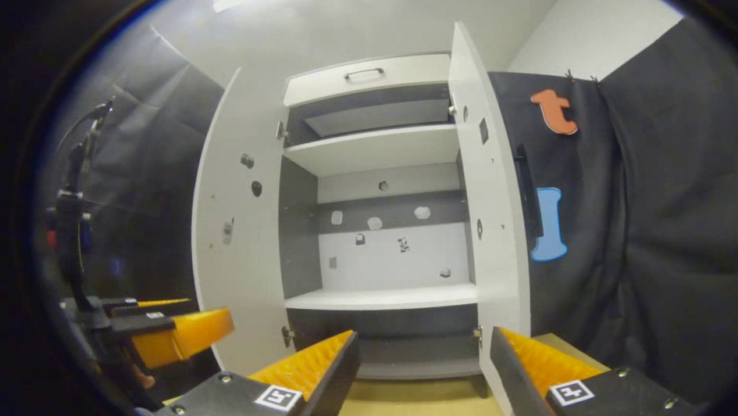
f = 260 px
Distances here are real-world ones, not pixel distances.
Compute the norm of the vector from the spot at pixel (x=446, y=273) to the spot at pixel (x=511, y=163).
about 21.9 inches
Compute the norm of the vector from the spot at pixel (x=304, y=354) to the spot at pixel (x=581, y=294).
about 41.4 inches
Compute the norm of the vector from the spot at pixel (x=529, y=342) to the spot at pixel (x=503, y=313).
about 8.5 inches
Estimate the distance between the camera and the spot at pixel (x=304, y=354).
about 4.3 inches
Report the depth value at the spot at pixel (x=446, y=273).
about 28.6 inches
